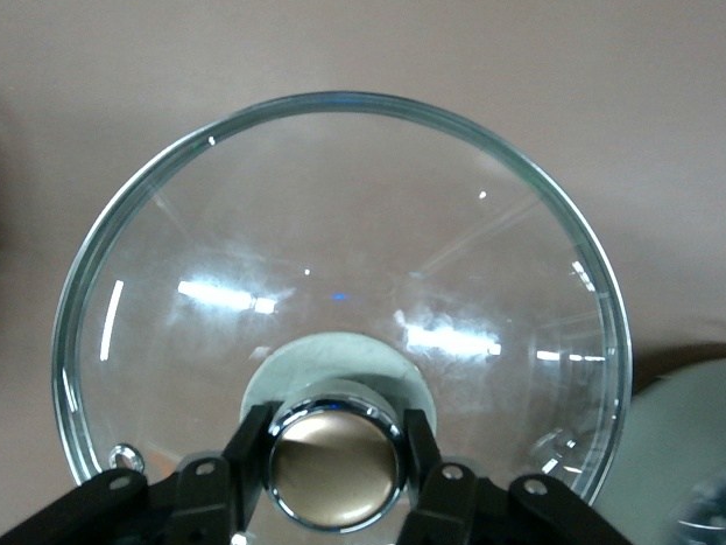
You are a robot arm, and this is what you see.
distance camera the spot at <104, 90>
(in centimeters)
44 centimeters
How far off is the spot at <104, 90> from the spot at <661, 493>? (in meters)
0.59 meters
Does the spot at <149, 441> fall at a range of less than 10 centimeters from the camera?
no
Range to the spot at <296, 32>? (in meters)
0.40 meters
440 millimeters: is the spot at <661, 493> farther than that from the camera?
no
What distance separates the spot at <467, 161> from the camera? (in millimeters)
188 millimeters
